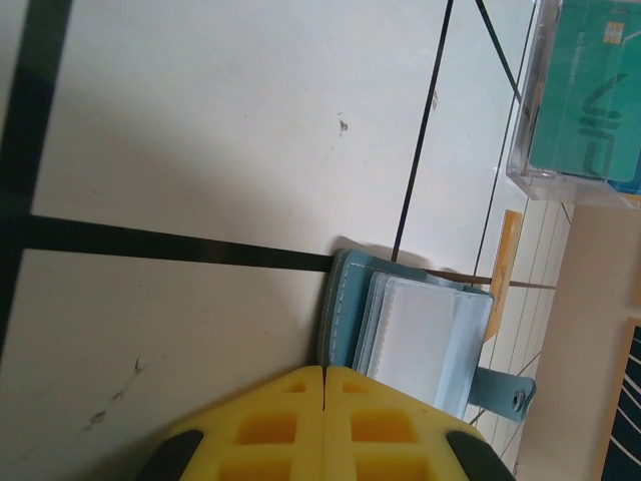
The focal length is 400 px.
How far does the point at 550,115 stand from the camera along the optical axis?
0.697ft

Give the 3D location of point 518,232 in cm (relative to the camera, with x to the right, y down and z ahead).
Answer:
(13.9, -0.7, 27.4)

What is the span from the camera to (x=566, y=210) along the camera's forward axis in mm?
523

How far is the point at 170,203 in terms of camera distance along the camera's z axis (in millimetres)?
59

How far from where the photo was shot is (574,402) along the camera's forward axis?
0.63 m

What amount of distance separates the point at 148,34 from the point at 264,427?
6.6cm

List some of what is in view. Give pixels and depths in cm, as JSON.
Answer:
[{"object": "teal card", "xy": [590, 89], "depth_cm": 20.8}]

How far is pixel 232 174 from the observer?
67 mm

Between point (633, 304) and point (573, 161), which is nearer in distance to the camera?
point (573, 161)

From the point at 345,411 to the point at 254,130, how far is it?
0.171 feet

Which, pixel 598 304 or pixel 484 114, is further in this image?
pixel 598 304

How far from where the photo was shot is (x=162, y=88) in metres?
0.06

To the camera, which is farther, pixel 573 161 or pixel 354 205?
pixel 573 161

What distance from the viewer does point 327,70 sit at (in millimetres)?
82

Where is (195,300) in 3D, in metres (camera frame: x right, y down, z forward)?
(-0.021, 0.010, 0.066)

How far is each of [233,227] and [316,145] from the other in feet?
0.09

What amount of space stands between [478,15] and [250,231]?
0.13 meters

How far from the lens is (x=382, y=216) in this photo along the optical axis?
113mm
